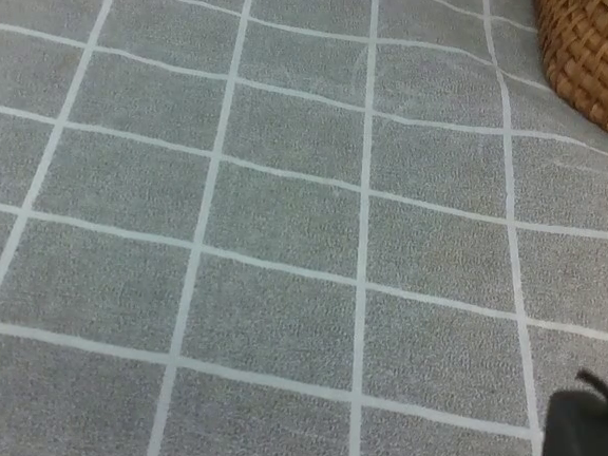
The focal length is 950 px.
**What's the distance from my viewpoint to the surface at (160, 168)? (in centimeters) Digits only.**
30.7

**What's the depth of the surface at (99, 306) in this frame? (in centimeters) Digits only.**
26.4

**How far off is the surface at (333, 426) from whoever took this picture? (in centimeters) Digits only.**
25.5

**Which of the surface at (0, 276) and the surface at (467, 255) is the camera farther from?**
surface at (467, 255)

**Tell me how far into the scene the surface at (510, 385) sits, measured from the camera. (in centimeters) Digits only.**
27.7

**Is the surface at (233, 423) out past 15 cm from the camera?**
yes

**Distance, the surface at (510, 385) to the surface at (160, 168)? (in centimeters) Digits only.**
12.8

